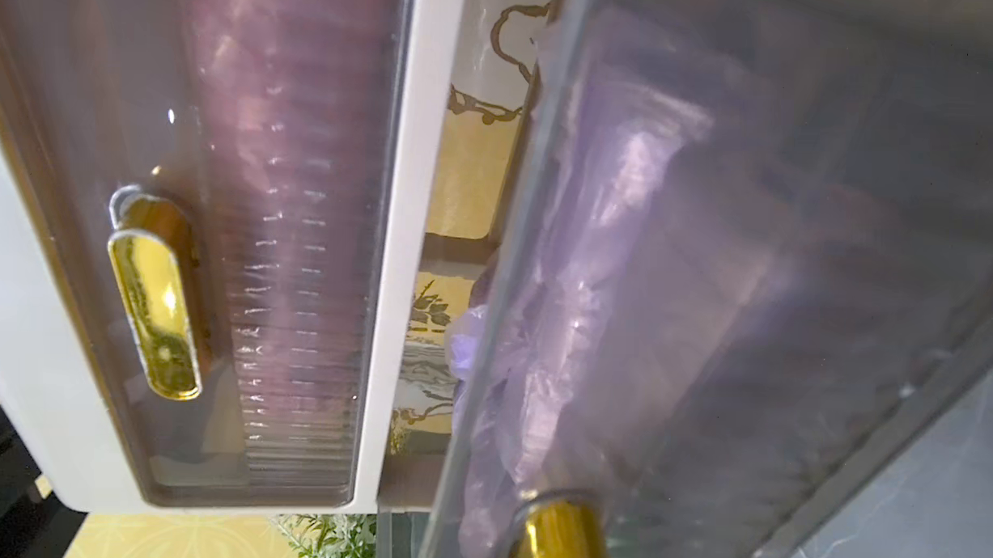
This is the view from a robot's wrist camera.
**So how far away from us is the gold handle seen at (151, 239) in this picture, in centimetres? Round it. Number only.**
11

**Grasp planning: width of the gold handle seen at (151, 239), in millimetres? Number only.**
16

